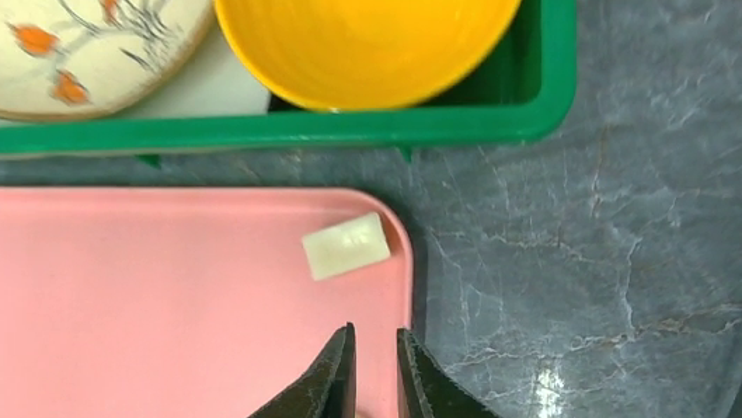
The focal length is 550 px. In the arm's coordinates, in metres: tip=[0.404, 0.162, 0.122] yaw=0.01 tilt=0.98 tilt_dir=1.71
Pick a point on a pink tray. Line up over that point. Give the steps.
Pink tray: pixel (107, 313)
Going straight down, the gripper lands at: (419, 335)
Offset right in the image ~ -0.158 m
Offset up in the image ~ 0.011 m
Image right, in the arm's axes = (cos(yaw), sin(yaw)) = (cos(0.01), sin(0.01)) = (1.000, 0.010)
Image up, in the arm's axes = (-sin(yaw), cos(yaw)) = (-0.010, 1.000)
Move = offset right * image right + offset up * image up = -0.158 * (1.000, 0.010) + 0.011 * (-0.010, 1.000) = (-0.158, 0.009) m
New position = tip + move = (0.404, 0.162) + (-0.158, 0.009) = (0.246, 0.171) m
Distance to move = sqrt((-0.158)**2 + 0.009**2) = 0.158 m
Lined up to begin with (within 0.02 m)? 0.158 >= 0.02, so no
